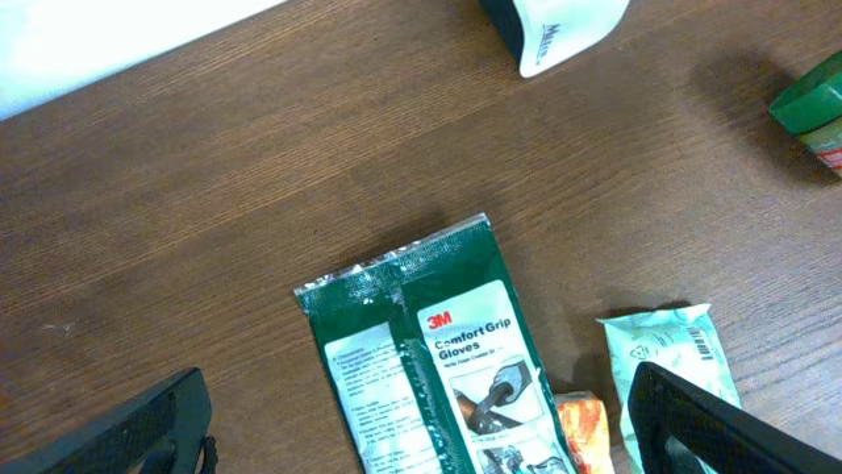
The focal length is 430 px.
Moving straight along its axis, the tool tip reaches the level of the pack at (430, 360) after 141 mm.
The sideways correction needed to align the end effector with the pack at (430, 360) is 6 mm right.
